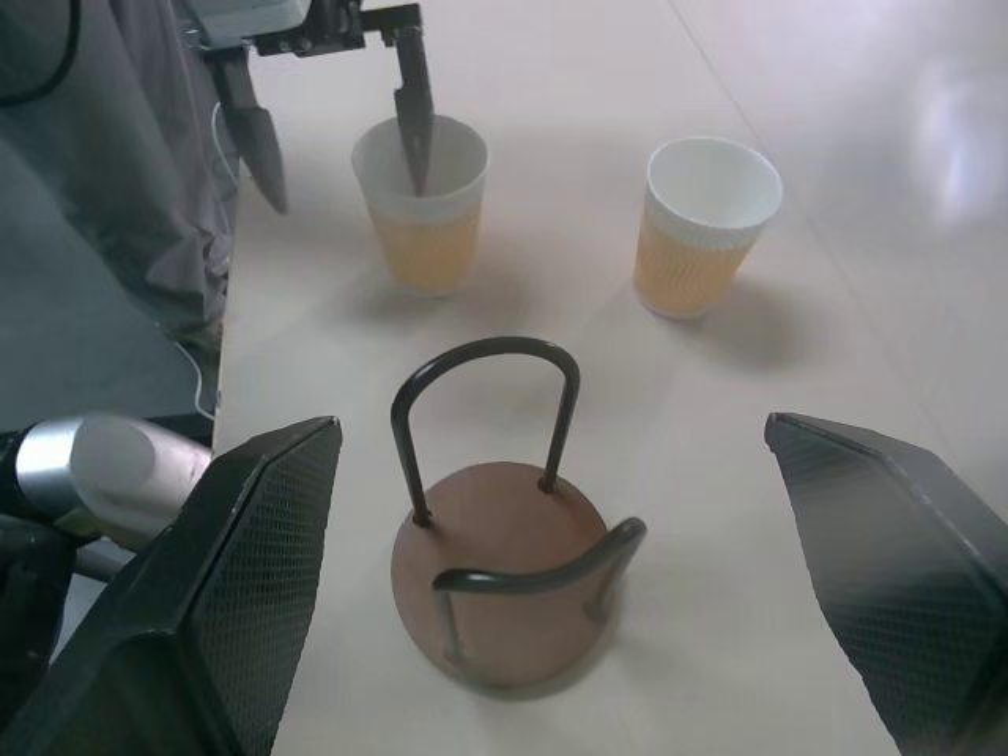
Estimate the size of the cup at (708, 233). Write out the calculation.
Physical size ≈ 9.9 cm
Edge pixels: (698, 314), (720, 139)
Apparent size = √((720 − 698)² + (314 − 139)²) = 176 px
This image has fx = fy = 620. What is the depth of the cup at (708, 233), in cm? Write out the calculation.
Distance = focal length × physical size / apparent size = 620 × 9.9 / 176 = 34.9 cm
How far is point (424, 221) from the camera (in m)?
0.331
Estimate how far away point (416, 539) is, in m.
0.293
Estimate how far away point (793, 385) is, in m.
0.356
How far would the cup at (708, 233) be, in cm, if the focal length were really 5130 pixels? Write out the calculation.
Distance = focal length × physical size / apparent size = 5130 × 9.9 / 176 = 288.6 cm
